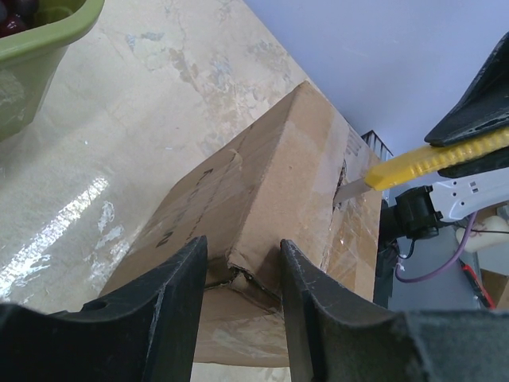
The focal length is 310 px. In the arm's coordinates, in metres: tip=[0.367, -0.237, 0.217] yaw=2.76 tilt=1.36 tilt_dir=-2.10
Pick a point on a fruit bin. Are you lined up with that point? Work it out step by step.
Fruit bin: at (33, 53)
Where the gripper would land, going straight down: (242, 244)
Offset right in the image ≈ -0.109 m
Offset up in the image ≈ 0.096 m
Image right, in the arm's axes = (cos(yaw), sin(yaw)) = (cos(2.76), sin(2.76)) = (-0.928, 0.372)
Image up, in the arm's axes = (-sin(yaw), cos(yaw)) = (-0.372, -0.928)
Move = offset right × image right + offset up × image up = -0.109 × (-0.928, 0.372) + 0.096 × (-0.372, -0.928) = (0.065, -0.130) m
New position = tip + move = (0.367, -0.237) + (0.065, -0.130) = (0.432, -0.367) m
Length of the move = √(0.065² + (-0.130)²) = 0.145 m
Lined up (within 0.02 m)? 0.145 ≥ 0.02, so no
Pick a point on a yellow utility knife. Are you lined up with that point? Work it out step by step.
Yellow utility knife: at (426, 159)
Where the gripper would land, going straight down: (242, 244)
Offset right in the image ≈ 0.072 m
Offset up in the image ≈ 0.044 m
Image right, in the arm's axes = (cos(yaw), sin(yaw)) = (cos(2.76), sin(2.76)) = (-0.928, 0.372)
Image up, in the arm's axes = (-sin(yaw), cos(yaw)) = (-0.372, -0.928)
Move = offset right × image right + offset up × image up = 0.072 × (-0.928, 0.372) + 0.044 × (-0.372, -0.928) = (-0.083, -0.014) m
New position = tip + move = (0.367, -0.237) + (-0.083, -0.014) = (0.284, -0.251) m
Length of the move = √((-0.083)² + (-0.014)²) = 0.084 m
Lined up (within 0.02 m)? 0.084 ≥ 0.02, so no
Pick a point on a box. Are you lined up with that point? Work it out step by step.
Box: at (264, 191)
Where the gripper would land, going straight down: (242, 244)
Offset right in the image ≈ 0.007 m
Offset up in the image ≈ 0.028 m
Image right, in the arm's axes = (cos(yaw), sin(yaw)) = (cos(2.76), sin(2.76)) = (-0.928, 0.372)
Image up, in the arm's axes = (-sin(yaw), cos(yaw)) = (-0.372, -0.928)
Move = offset right × image right + offset up × image up = 0.007 × (-0.928, 0.372) + 0.028 × (-0.372, -0.928) = (-0.017, -0.023) m
New position = tip + move = (0.367, -0.237) + (-0.017, -0.023) = (0.350, -0.260) m
Length of the move = √((-0.017)² + (-0.023)²) = 0.029 m
Lined up (within 0.02 m)? 0.029 ≥ 0.02, so no
